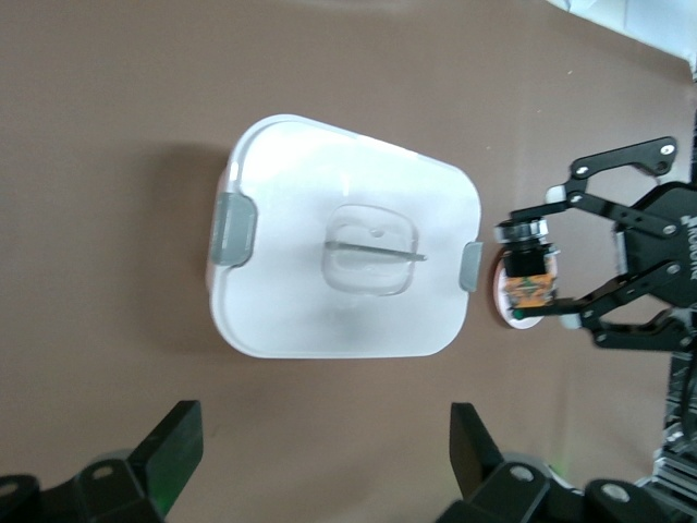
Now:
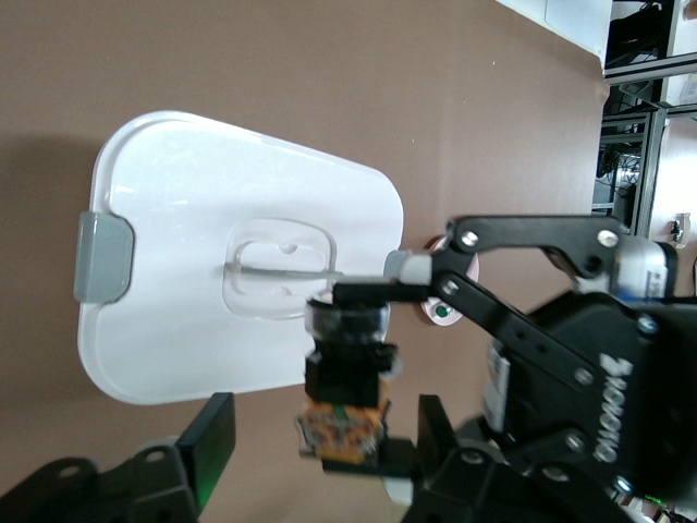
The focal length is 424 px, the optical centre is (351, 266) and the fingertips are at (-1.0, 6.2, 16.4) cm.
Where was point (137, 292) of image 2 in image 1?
[257, 260]
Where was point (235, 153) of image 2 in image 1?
[336, 148]
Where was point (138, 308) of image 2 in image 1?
[258, 274]
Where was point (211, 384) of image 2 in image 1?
[313, 346]
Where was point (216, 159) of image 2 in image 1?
[320, 153]
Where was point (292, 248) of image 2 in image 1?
[380, 233]
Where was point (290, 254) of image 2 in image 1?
[378, 237]
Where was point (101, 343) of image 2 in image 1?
[229, 301]
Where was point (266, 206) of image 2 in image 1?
[359, 194]
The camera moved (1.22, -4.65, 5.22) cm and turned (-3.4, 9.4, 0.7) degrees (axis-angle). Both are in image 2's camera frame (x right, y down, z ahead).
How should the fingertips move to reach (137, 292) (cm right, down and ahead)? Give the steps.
Match in image 1: (257, 260)
Lens distortion: small
With the camera's turn undone = (257, 260) rotated by (3.4, -9.4, -0.7) degrees = (180, 235)
Shift in y = 235 - 292 = -57 px
Pixels from centre = 235 - 266 = -31 px
Depth = (focal length * move down - pixels from centre * move ahead) / shift = (424 * (-4.65) - (-31) * 5.22) / (-57) = (-1971.6 - (-161.82)) / (-57) = -1809.78 / (-57) = 31.8 cm
Right of the camera ~ -16.2 cm
Down from the camera ~ 2.0 cm
Offset = (right, down, depth) - fingertips = (-16.2, 2.0, 31.8) - (-1.0, 6.2, 16.4) = (-15.2, -4.2, 15.4) cm
Between the fingers? no
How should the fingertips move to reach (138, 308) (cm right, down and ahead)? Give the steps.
Match in image 1: (258, 274)
Lens distortion: small
With the camera's turn undone = (258, 274) rotated by (3.4, -9.4, -0.7) degrees = (182, 250)
Shift in y = 250 - 308 = -58 px
Pixels from centre = 250 - 266 = -16 px
Depth = (focal length * move down - pixels from centre * move ahead) / shift = (424 * (-4.65) - (-16) * 5.22) / (-58) = (-1971.6 - (-83.52)) / (-58) = -1888.08 / (-58) = 32.6 cm
Right of the camera = (x - centre x) * depth / focal length = (138 - 351) * 32.6 / 424 = -16.4 cm
Down from the camera = (y - centre y) * depth / focal length = (308 - 266) * 32.6 / 424 = 3.2 cm
Offset = (right, down, depth) - fingertips = (-16.4, 3.2, 32.6) - (-1.0, 6.2, 16.4) = (-15.4, -3.0, 16.2) cm
Between the fingers? no
